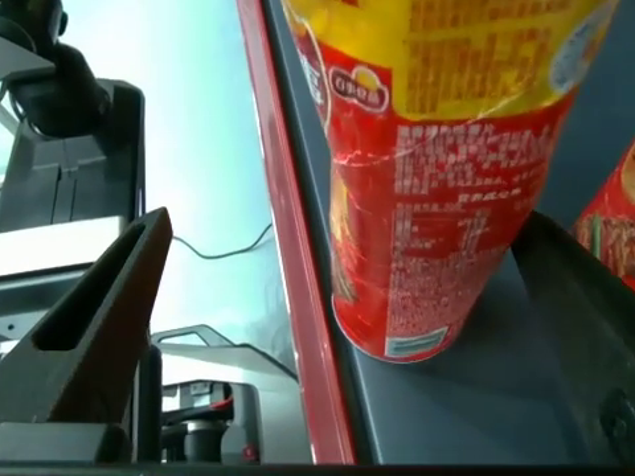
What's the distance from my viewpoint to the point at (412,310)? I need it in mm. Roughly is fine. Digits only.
147

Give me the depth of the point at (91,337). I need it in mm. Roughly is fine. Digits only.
78

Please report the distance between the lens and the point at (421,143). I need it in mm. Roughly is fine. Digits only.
88

